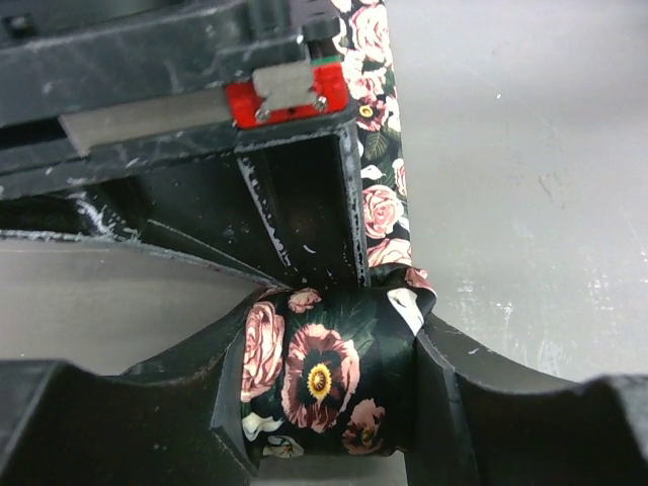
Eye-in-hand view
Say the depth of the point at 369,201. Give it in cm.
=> 13.6 centimeters
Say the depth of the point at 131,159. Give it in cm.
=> 7.0 centimeters
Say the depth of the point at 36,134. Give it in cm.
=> 6.8 centimeters
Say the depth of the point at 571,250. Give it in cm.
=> 16.0 centimeters
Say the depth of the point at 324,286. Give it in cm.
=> 12.4 centimeters
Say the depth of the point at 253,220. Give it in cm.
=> 10.2 centimeters
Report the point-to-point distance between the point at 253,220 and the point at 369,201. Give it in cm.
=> 4.8 centimeters
